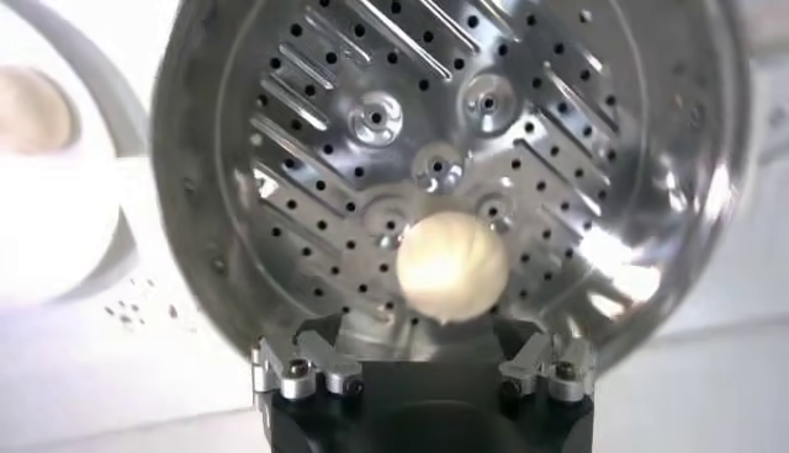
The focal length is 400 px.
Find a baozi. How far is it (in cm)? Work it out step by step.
Location: (451, 266)
Edge pixels: (397, 275), (507, 257)
Size in pixels = sqrt((507 - 397)^2 + (275 - 257)^2) = 111 px
Physical size: about 7.3 cm
Depth = focal length * physical size / size in pixels = 400 * 7.3 / 111 = 26.3 cm
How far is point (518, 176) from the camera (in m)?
0.273
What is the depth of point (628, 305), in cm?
24.1
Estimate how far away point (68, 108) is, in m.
0.359
